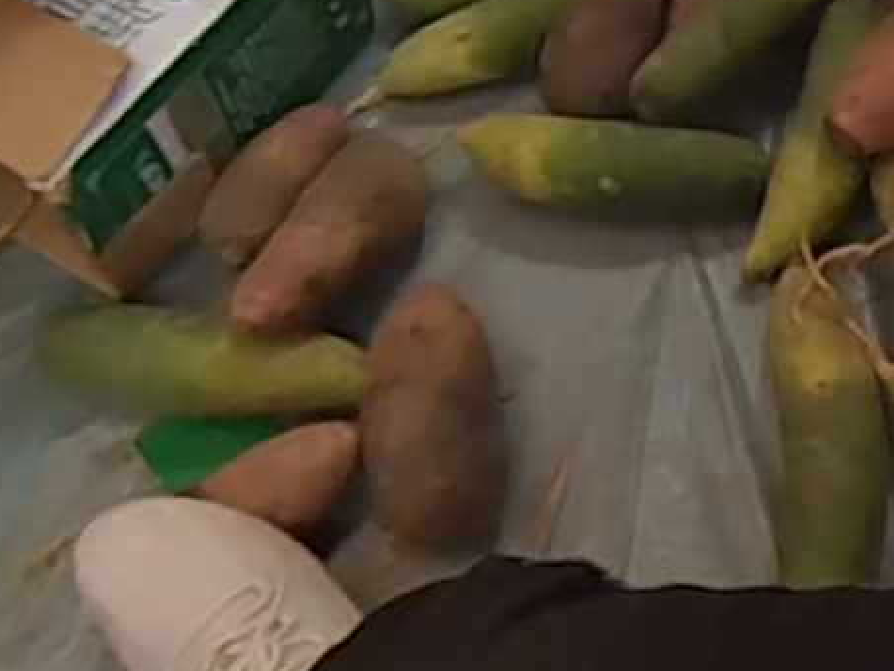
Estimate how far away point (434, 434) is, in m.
0.702
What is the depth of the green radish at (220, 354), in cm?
77.6
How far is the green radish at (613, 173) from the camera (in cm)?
83.3
